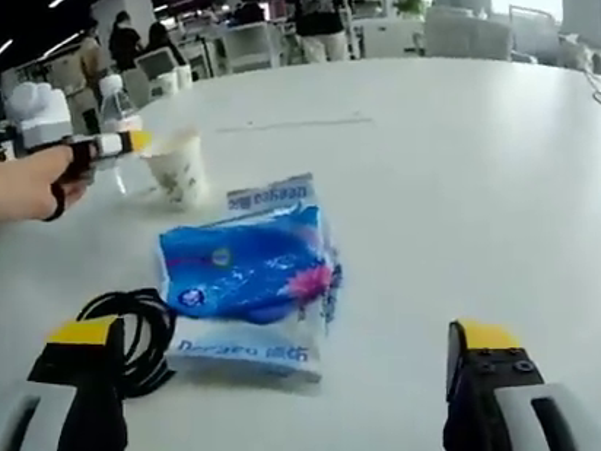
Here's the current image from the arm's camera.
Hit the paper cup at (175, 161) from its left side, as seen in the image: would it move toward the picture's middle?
Yes
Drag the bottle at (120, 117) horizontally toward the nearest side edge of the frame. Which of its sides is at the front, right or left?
Left
